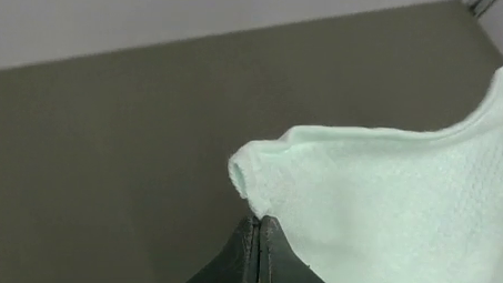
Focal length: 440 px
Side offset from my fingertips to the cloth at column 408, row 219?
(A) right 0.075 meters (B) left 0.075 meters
A

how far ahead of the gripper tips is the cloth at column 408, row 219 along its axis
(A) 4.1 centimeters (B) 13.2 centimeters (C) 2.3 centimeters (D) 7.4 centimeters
A

